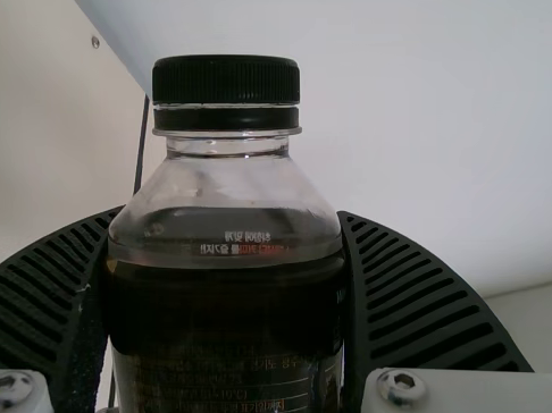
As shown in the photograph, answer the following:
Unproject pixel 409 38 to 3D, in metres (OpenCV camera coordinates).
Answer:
(0.173, -0.219, 0.585)

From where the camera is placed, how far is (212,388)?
0.094 meters

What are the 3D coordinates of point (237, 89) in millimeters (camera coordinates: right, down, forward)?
(-9, -26, 100)

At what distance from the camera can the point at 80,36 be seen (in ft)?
1.778

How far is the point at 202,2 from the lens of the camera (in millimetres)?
544

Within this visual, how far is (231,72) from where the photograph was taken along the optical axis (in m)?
0.099

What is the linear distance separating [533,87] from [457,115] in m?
0.109

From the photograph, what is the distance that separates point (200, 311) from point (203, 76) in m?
0.051

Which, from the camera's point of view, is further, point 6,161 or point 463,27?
point 463,27

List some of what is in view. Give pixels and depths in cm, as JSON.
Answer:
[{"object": "bottle", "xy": [224, 342], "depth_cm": 9.2}]

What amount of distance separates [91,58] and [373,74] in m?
0.387

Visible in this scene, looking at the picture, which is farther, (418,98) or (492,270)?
(492,270)

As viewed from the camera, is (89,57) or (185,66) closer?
(185,66)

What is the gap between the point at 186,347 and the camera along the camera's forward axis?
3.63 inches

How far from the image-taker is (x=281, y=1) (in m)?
0.536

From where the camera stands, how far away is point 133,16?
1.877ft

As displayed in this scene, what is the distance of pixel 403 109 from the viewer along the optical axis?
712mm
